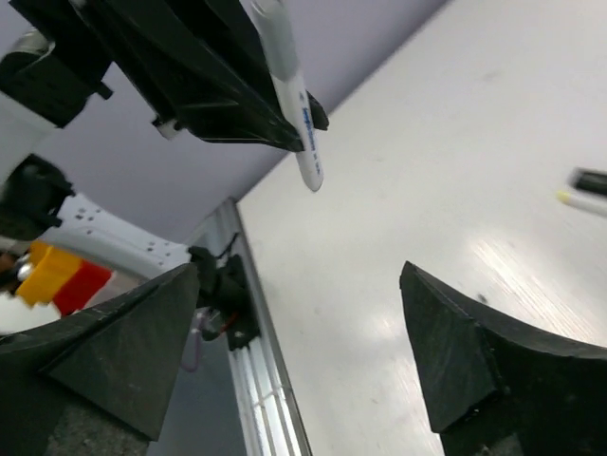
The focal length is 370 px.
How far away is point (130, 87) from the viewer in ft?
2.30

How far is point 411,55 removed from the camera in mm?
739

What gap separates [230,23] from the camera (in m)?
0.17

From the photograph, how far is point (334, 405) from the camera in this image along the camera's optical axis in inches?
19.27

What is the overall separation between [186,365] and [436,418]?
696 millimetres

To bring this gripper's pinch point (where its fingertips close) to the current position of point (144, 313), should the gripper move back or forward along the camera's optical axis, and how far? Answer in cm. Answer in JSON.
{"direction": "back", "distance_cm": 4.6}

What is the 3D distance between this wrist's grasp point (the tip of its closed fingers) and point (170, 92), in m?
0.12

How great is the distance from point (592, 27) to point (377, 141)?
340mm

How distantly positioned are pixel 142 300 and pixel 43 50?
0.25 m

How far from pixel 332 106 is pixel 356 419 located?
64.9cm

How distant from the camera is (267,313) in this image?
64.7cm

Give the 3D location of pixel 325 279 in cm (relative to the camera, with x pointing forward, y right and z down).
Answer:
(60.3, 2.5, 8.6)

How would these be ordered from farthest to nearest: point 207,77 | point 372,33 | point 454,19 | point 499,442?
1. point 372,33
2. point 454,19
3. point 207,77
4. point 499,442

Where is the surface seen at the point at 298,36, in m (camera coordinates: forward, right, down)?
(0.742, -0.024, -0.379)

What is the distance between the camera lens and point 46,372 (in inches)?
2.60

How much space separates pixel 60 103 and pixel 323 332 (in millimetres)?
428

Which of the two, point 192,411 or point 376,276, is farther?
point 192,411

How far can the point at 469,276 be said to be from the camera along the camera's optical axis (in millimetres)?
458

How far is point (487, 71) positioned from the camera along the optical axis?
59.7 cm

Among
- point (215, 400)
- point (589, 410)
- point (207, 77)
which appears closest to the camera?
point (589, 410)

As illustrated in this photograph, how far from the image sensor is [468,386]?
3.40 inches

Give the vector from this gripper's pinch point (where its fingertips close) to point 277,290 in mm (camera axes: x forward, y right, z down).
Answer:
(513, -53, 95)

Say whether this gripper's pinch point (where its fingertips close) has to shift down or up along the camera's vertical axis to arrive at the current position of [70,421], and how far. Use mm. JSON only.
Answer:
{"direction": "down", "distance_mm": 20}

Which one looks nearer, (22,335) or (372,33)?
(22,335)

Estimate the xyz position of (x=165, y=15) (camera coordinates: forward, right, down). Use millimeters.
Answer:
(168, -66, -96)

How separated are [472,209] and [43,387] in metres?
0.51

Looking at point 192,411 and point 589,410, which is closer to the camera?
point 589,410
